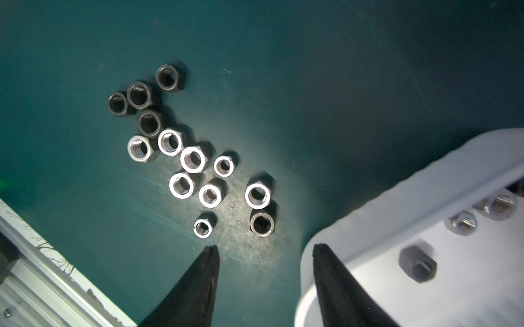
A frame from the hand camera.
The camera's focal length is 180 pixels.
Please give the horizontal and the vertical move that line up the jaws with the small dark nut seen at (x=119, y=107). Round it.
14 centimetres to the left and 5 centimetres up, then it's aligned.
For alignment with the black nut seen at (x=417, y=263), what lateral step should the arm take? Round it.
Approximately 14 centimetres to the right.
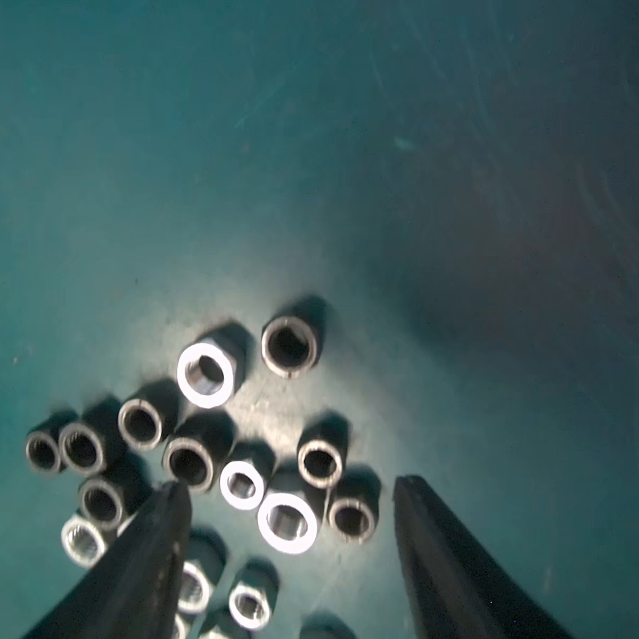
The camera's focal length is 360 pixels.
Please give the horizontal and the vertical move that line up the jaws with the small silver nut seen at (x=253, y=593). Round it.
2 centimetres to the left and 8 centimetres down, then it's aligned.
